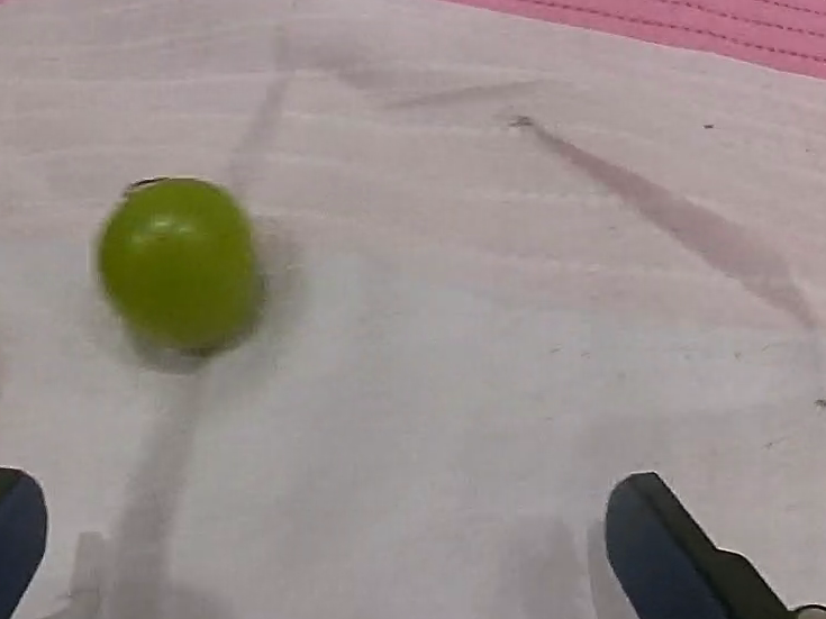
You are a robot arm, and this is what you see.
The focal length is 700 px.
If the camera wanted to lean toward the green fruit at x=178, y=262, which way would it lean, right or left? left
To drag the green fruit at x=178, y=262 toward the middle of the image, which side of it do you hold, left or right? right
